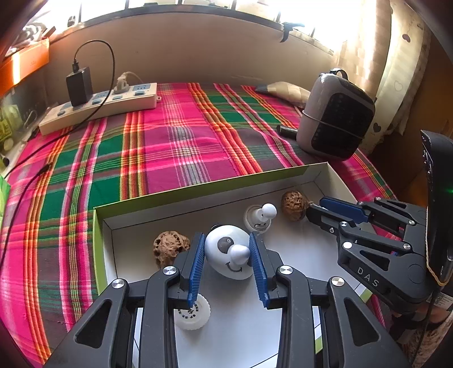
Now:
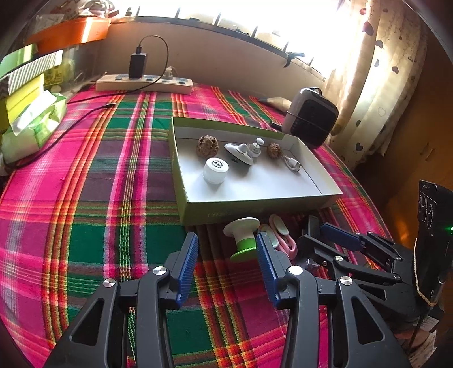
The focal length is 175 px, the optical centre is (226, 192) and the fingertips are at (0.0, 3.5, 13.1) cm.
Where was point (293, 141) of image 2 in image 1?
[319, 169]
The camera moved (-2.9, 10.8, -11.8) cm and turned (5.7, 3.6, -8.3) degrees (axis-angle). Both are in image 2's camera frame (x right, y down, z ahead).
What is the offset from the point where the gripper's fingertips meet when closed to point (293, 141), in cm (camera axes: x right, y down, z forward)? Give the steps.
Same point in image 1: (319, 169)
Lens distortion: too large to triangulate
Depth by eye ≈ 31.4 cm
Right of the camera ≈ 13.2 cm
Down from the camera ≈ -10.1 cm
From the fingertips = (right, down, depth) - fingertips = (13.2, -10.1, 31.4) - (0.0, 3.5, 13.1) = (13.2, -13.6, 18.3) cm
If I closed now, would that point be between the fingertips? no
